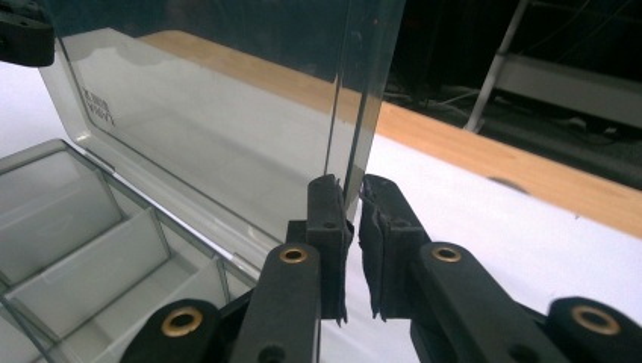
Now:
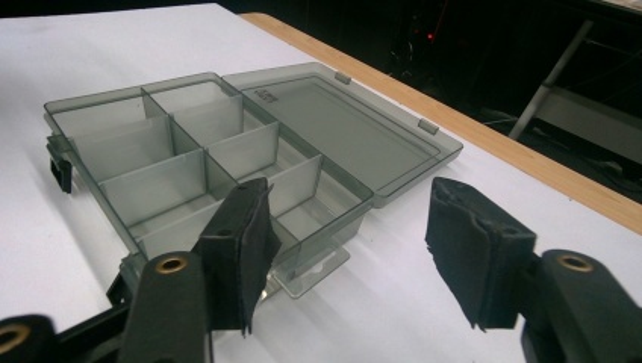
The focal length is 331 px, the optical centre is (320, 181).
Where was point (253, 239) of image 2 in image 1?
on the gripper
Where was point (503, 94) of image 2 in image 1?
[460, 69]
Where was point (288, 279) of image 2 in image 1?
out of view
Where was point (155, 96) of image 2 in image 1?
out of view
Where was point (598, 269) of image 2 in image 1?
on the gripper
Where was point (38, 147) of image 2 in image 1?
out of view
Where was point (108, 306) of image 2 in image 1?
out of view
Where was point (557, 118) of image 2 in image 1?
[518, 85]
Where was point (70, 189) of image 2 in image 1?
out of view
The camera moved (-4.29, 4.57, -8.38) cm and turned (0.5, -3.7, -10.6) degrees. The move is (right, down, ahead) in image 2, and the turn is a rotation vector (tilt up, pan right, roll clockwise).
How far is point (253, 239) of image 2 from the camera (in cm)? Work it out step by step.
Same point in image 1: it moves with the camera, so can't triangulate
Estimated depth ~ 7.7 cm
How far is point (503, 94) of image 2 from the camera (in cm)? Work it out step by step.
Same point in image 1: (460, 69)
Lens distortion: small
Corrected for the turn = (460, 69) rotated by (-0.5, 3.7, 10.6) degrees = (504, 99)
Parallax in y = 99 - 94 = 5 px, too small to triangulate
Estimated depth ~ 158.8 cm
